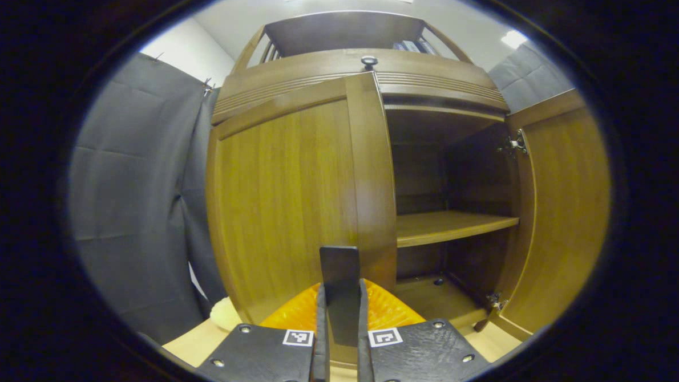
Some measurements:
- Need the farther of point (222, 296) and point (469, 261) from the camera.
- Point (222, 296).
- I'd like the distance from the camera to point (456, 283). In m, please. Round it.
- Around 0.45 metres.
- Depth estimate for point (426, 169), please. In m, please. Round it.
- Around 0.60 metres.
